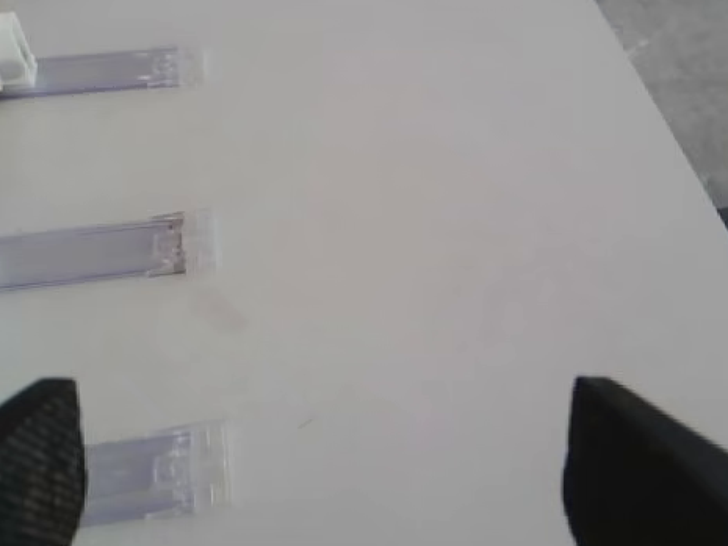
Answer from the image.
The z-distance from the camera to the surface at 281,399 is 355 mm.
The distance from the surface at 720,110 to the surface at 378,124 is 1556 mm.
The z-distance from the camera to the surface at 465,540 is 322 mm.
In camera coordinates, the surface at 176,452 has a depth of 337 mm.
